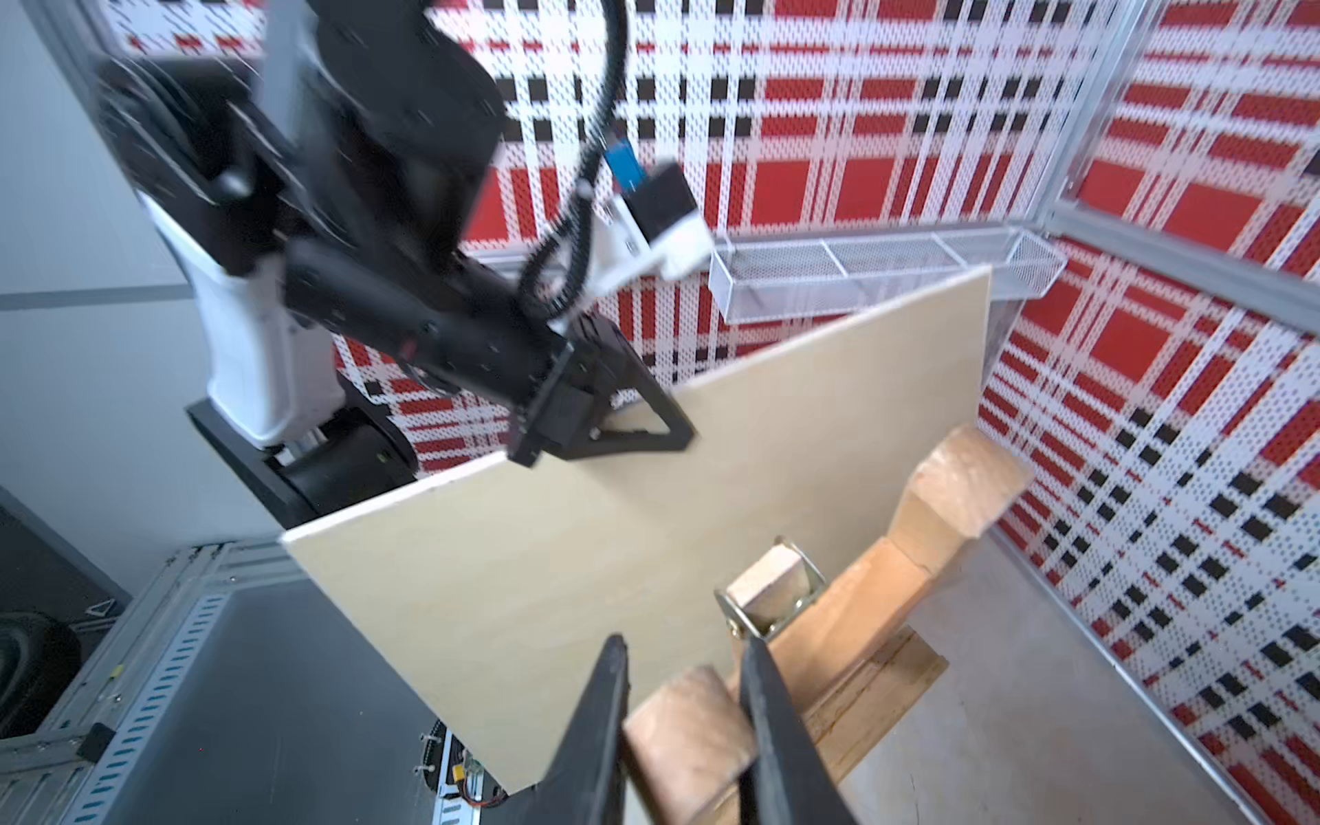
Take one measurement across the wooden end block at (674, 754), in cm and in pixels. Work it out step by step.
Real size ≈ 1.8 cm
Opposite edges: (634, 781), (742, 711)
Size in the image = √((742 − 634)² + (781 − 711)²) = 129 px
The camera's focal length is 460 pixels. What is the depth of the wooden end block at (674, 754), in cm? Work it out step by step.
Depth = focal length × real size ÷ size in the image = 460 × 1.8 ÷ 129 = 6.4 cm
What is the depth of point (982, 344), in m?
0.323
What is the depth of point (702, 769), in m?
0.063
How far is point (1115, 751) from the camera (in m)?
0.539
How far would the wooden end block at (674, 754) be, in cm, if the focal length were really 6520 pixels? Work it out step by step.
Depth = focal length × real size ÷ size in the image = 6520 × 1.8 ÷ 129 = 91.0 cm
